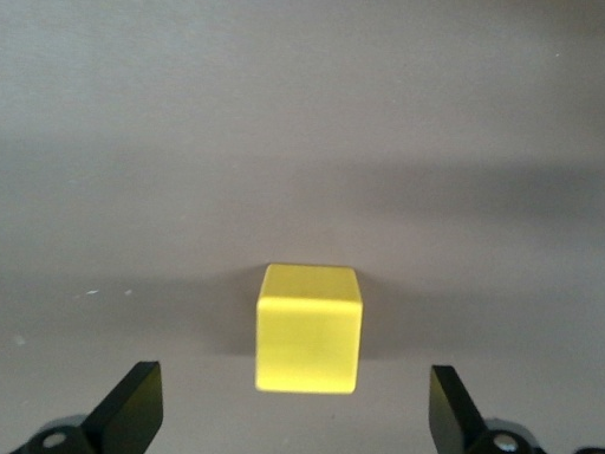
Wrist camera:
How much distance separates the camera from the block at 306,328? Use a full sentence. The scene depth at the block at 306,328 is 226 mm.
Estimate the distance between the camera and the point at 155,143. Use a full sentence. The distance between the lens and the point at 155,143 is 250 mm.
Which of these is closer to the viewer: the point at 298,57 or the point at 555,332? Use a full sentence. Between the point at 298,57 and the point at 555,332, the one more in the foreground is the point at 298,57.
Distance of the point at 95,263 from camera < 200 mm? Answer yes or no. No.
